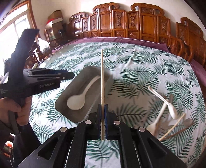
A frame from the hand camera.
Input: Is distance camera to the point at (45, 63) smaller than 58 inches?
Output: Yep
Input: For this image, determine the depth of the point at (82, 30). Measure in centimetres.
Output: 131.4 centimetres
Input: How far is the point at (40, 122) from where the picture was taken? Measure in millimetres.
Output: 225 millimetres
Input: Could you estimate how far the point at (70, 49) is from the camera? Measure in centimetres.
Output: 69.2 centimetres
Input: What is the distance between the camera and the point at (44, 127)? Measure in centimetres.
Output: 21.0 centimetres
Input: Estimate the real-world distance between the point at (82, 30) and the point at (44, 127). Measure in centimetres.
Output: 174.9 centimetres
